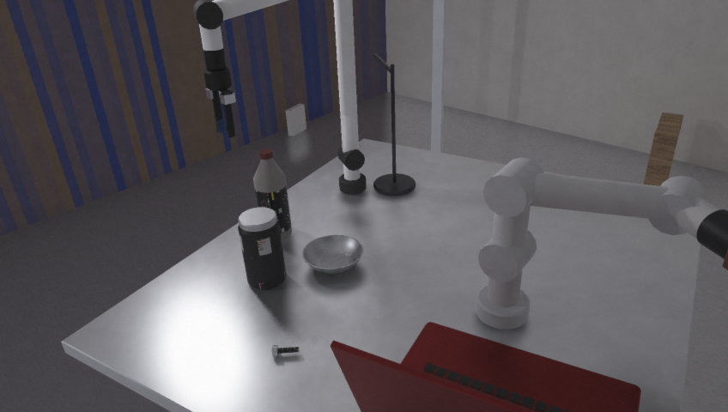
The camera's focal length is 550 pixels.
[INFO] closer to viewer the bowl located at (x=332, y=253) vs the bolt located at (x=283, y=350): bolt
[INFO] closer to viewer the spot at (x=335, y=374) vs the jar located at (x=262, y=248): spot at (x=335, y=374)
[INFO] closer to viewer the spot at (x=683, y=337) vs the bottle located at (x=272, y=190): spot at (x=683, y=337)
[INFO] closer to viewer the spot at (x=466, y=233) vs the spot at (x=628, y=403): spot at (x=628, y=403)
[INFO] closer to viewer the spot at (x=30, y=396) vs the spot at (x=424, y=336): spot at (x=424, y=336)
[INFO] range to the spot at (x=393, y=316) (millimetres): 989
